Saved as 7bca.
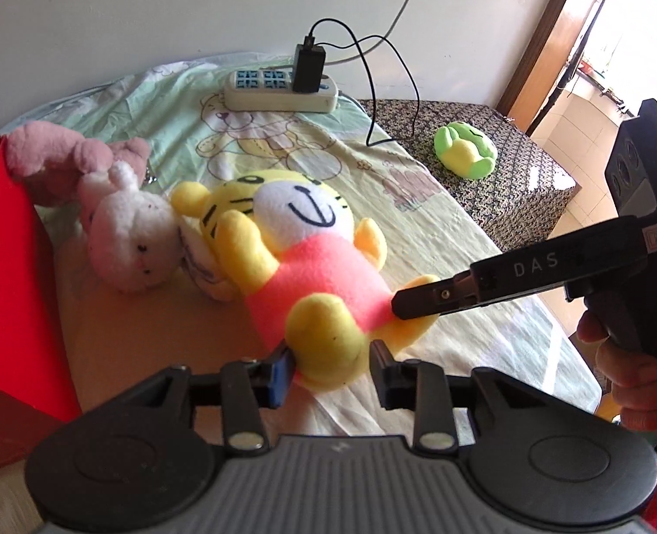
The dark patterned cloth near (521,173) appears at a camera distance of 77cm.
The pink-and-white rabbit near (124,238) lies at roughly 18cm from the camera.
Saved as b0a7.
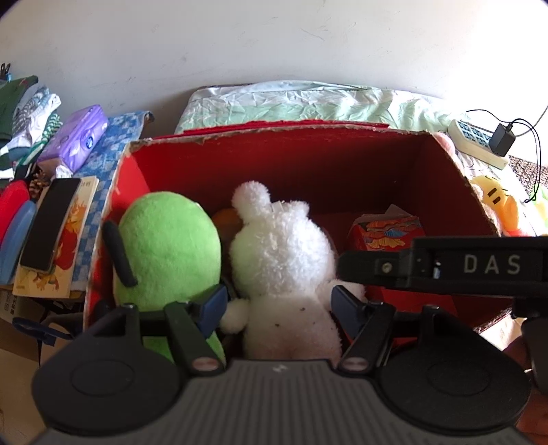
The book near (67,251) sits 26cm from the camera.
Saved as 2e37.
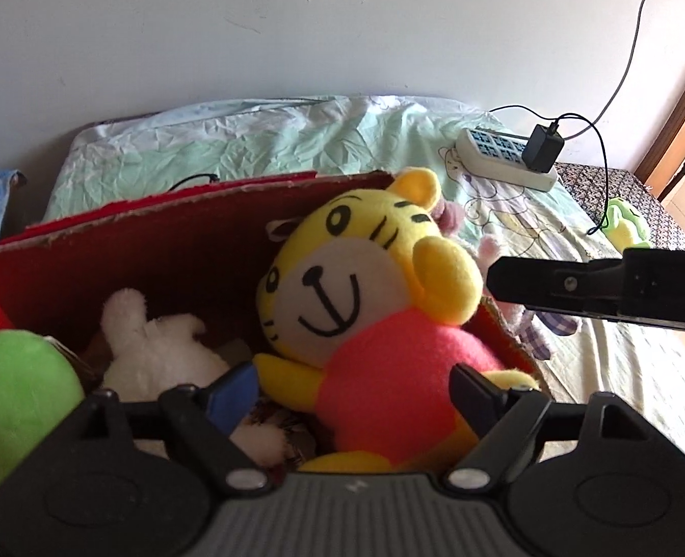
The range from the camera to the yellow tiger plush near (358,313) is 19cm.
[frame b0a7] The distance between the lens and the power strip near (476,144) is 42cm.
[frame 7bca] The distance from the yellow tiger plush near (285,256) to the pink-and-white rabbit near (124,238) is 11cm.
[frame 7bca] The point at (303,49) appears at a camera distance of 36cm.
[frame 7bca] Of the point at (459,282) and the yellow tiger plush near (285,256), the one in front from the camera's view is the point at (459,282).
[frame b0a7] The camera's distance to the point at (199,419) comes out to 4cm.
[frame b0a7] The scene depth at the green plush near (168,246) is 13cm.
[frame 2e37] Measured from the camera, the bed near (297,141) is 49cm away.
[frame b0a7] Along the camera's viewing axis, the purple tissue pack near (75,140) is 33cm out.
